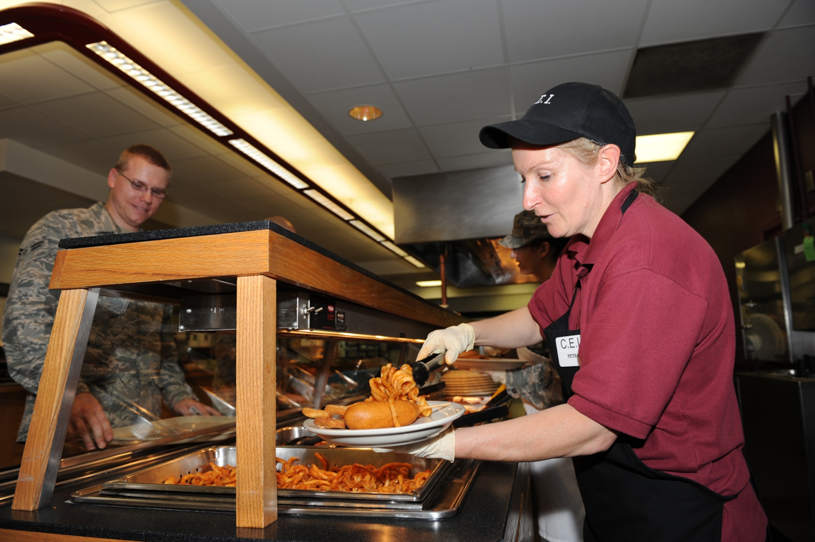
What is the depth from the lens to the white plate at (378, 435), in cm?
88.1
